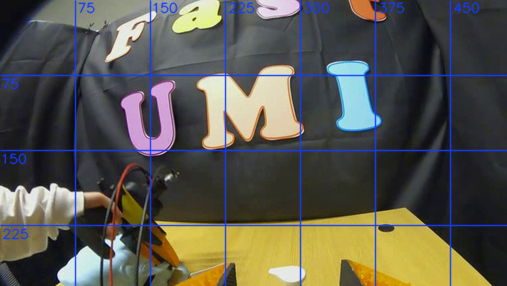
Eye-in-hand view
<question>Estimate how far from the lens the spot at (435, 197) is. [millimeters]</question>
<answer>Its depth is about 619 millimeters.</answer>
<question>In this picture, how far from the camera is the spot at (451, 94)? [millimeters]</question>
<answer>Approximately 558 millimeters.</answer>
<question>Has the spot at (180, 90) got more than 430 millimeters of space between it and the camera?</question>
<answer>yes</answer>
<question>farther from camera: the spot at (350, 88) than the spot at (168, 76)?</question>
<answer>no</answer>
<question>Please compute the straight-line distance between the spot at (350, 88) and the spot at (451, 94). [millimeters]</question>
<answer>Looks like 453 millimeters.</answer>
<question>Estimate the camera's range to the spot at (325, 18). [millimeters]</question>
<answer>Close to 728 millimeters.</answer>
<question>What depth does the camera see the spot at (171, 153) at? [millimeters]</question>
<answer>Roughly 826 millimeters from the viewpoint.</answer>
